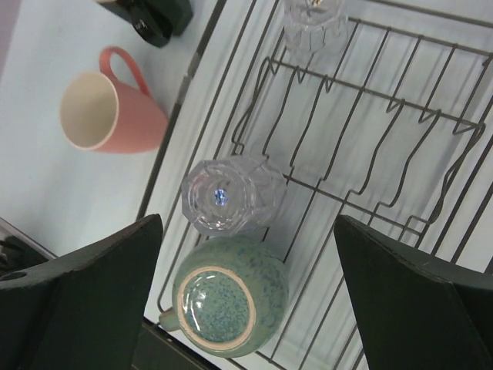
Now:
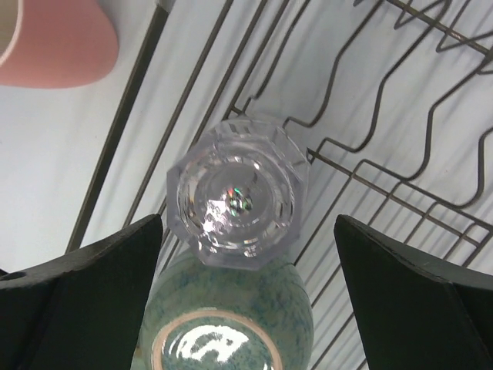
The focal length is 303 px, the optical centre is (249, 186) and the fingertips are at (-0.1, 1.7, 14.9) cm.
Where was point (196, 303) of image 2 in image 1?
[201, 262]
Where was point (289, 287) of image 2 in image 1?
[261, 257]
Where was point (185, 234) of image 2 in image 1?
[192, 217]
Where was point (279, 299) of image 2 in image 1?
[251, 261]
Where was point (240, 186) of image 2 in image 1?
[221, 189]
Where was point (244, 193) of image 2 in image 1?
[223, 192]
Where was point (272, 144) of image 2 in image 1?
[236, 164]
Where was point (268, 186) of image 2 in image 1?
[235, 187]
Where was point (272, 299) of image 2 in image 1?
[246, 261]
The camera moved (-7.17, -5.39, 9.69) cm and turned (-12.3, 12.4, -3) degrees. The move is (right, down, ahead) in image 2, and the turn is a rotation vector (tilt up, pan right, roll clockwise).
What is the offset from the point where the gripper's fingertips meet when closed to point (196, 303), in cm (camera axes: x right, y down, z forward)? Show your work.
Same point in image 1: (201, 262)
Lens distortion: small
Without the rotation = (201, 262) rotated by (12.3, -12.4, 3) degrees = (130, 193)
Parallax in y = 193 - 303 = -110 px
Pixels from centre = 193 - 186 = 7 px
Depth = (focal length × move down - pixels from centre × move ahead) / parallax = (303 × (-5.39) - 7 × 9.69) / (-110) = (-1633.17 - 67.83) / (-110) = -1701 / (-110) = 15.5 cm
Right of the camera = (x - centre x) × depth / focal length = (196 - 249) × 15.5 / 303 = -2.7 cm
Down from the camera = (y - centre y) × depth / focal length = (303 - 186) × 15.5 / 303 = 6.0 cm
From the fingertips = (right, down, depth) - fingertips = (-2.7, 6.0, 15.5) - (-0.1, 1.7, 14.9) = (-2.6, 4.3, 0.6) cm
Between the fingers? no
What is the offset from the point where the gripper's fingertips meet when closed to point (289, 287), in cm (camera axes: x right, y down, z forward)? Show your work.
Same point in image 1: (261, 257)
Lens distortion: small
Without the rotation = (261, 257) rotated by (12.3, -12.4, 3) degrees = (193, 190)
Parallax in y = 190 - 287 = -97 px
Pixels from centre = 190 - 186 = 4 px
Depth = (focal length × move down - pixels from centre × move ahead) / parallax = (303 × (-5.39) - 4 × 9.69) / (-97) = (-1633.17 - 38.76) / (-97) = -1671.93 / (-97) = 17.2 cm
Right of the camera = (x - centre x) × depth / focal length = (289 - 249) × 17.2 / 303 = 2.3 cm
Down from the camera = (y - centre y) × depth / focal length = (287 - 186) × 17.2 / 303 = 5.7 cm
From the fingertips = (right, down, depth) - fingertips = (2.3, 5.7, 17.2) - (-0.1, 1.7, 14.9) = (2.4, 4.0, 2.3) cm
Between the fingers? no
